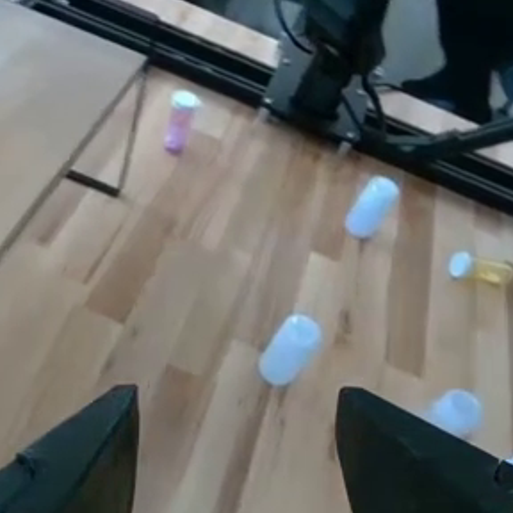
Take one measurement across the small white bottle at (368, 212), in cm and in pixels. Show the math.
Actual size ≈ 6.9 cm
Edges: (353, 236), (389, 180)
Size in pixels = √((389 - 353)² + (236 - 180)²) = 67 px
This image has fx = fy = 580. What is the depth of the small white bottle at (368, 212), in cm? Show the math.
Distance = focal length · actual size / size in pixels = 580 · 6.9 / 67 = 59.7 cm
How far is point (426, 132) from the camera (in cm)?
74.4
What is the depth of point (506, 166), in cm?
74.0
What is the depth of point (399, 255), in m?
0.620
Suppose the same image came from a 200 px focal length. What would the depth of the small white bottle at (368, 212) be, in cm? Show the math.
Distance = focal length · actual size / size in pixels = 200 · 6.9 / 67 = 20.6 cm
